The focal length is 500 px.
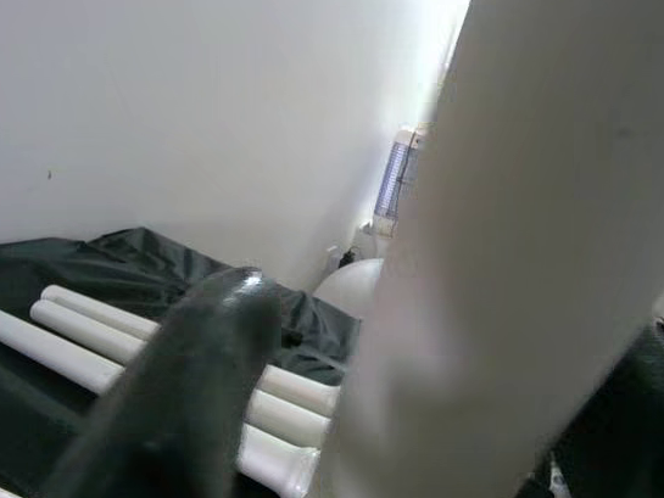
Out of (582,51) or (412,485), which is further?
(412,485)

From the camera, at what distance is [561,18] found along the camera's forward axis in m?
0.048

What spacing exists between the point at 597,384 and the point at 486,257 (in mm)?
25

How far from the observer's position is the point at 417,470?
0.070 m

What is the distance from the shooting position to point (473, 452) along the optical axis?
6.7 centimetres

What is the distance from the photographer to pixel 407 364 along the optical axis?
0.063m

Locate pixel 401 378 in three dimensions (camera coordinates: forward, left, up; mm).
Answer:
(64, -9, -17)

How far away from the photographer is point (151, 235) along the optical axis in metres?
0.793

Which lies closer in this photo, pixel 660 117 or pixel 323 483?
pixel 660 117

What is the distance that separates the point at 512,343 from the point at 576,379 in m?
0.011

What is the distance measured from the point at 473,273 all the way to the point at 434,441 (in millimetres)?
26

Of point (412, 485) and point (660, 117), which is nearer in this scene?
point (660, 117)

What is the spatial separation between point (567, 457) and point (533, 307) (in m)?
0.027

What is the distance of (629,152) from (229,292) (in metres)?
0.061

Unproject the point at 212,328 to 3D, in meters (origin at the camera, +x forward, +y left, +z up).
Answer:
(0.073, 0.018, -0.012)

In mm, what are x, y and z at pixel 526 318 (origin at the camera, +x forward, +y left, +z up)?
(57, -23, -8)

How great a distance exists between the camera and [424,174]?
0.192 feet

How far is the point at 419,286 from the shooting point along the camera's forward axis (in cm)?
6.0

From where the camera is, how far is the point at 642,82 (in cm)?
4.7

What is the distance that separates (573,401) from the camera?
6.3cm
